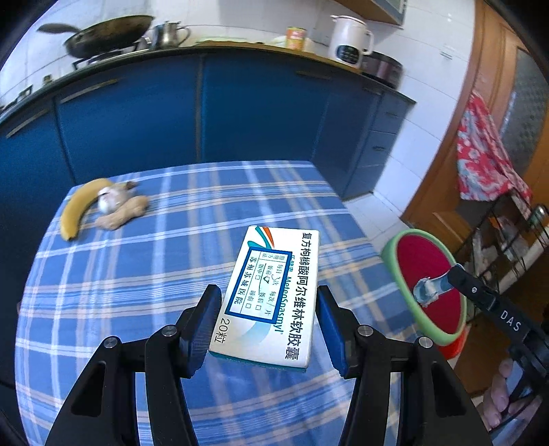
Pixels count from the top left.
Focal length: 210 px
Of the scoop at (429, 290) and the white medicine box at (271, 295), which sits deeper in the scene? Answer: the scoop
What's the distance to the garlic bulb at (108, 199) from the camera position, in centimeters? Roughly is fine. Say it as you would aloud. Answer: twenty-five centimetres
What's the z-distance of the checked table at (137, 274) from the camera, in centimeters? Roughly is fine. Say it as you would aloud. Answer: twenty-one centimetres
depth from camera for the ginger root at (124, 213)
[centimeters] Roughly is fine. Say it as you would aloud. Answer: twenty-five centimetres
